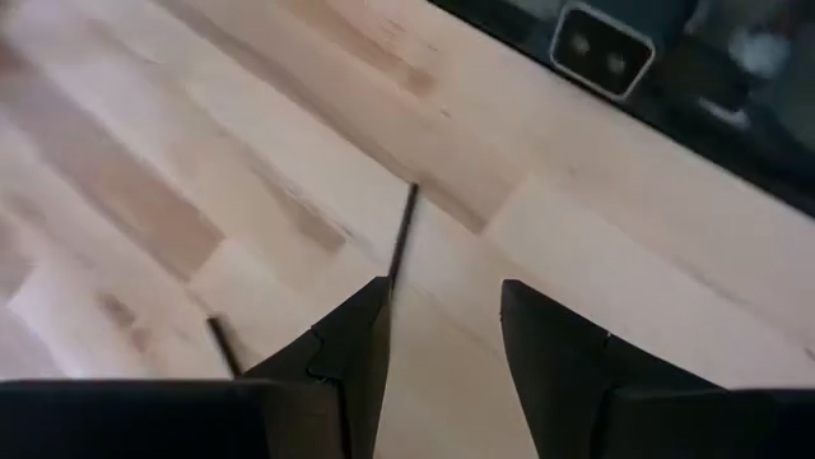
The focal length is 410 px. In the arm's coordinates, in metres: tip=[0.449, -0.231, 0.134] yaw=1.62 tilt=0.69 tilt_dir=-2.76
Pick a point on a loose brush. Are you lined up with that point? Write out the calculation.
Loose brush: at (397, 242)
Spot straight below the gripper: (487, 331)
Offset right in the picture: about -0.046 m
Offset up in the picture: about 0.048 m
Picture right, in the arm's axes = (cos(yaw), sin(yaw)) = (cos(1.62), sin(1.62)) = (-0.049, 0.999)
Picture up, in the arm's axes = (-sin(yaw), cos(yaw)) = (-0.999, -0.049)
Move = offset right * picture right + offset up * picture up = -0.046 * (-0.049, 0.999) + 0.048 * (-0.999, -0.049) = (-0.046, -0.048) m
Goal = tip + move = (0.449, -0.231) + (-0.046, -0.048) = (0.403, -0.279) m
Distance to move = sqrt((-0.046)^2 + (-0.048)^2) = 0.066 m
Lined up (within 0.02 m)? 0.066 >= 0.02, so no
